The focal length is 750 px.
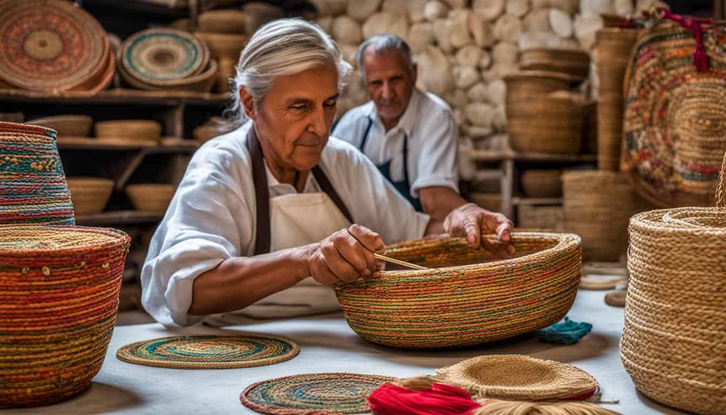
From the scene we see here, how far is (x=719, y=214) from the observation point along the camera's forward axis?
5.24 ft

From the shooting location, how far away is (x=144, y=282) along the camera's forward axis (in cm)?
215

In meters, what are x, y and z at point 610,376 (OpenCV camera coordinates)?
(0.54, 0.37, 1.63)

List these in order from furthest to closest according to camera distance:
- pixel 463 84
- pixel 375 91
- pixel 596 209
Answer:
pixel 463 84, pixel 596 209, pixel 375 91

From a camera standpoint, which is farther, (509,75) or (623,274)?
(509,75)

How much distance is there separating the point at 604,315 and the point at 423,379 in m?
1.15

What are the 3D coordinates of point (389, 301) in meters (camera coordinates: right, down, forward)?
(0.06, 0.22, 1.79)

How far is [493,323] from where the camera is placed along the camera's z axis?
1776 mm

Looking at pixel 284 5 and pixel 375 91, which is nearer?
pixel 375 91

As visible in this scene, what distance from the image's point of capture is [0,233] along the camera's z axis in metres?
1.54

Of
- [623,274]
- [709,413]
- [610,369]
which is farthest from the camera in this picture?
[623,274]

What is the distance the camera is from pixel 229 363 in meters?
1.72

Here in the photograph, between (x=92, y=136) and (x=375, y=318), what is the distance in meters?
3.97

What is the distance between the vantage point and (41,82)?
484cm

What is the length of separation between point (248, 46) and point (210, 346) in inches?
36.6

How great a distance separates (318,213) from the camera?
95.7 inches

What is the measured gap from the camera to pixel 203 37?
5551 millimetres

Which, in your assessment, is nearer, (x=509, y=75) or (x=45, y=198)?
(x=45, y=198)

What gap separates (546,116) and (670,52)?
1.75 m

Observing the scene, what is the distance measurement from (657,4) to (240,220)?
3401 mm

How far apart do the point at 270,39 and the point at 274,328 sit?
861 mm

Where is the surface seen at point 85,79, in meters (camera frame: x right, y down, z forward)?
(-1.82, -0.84, 4.93)

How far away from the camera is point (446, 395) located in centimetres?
137
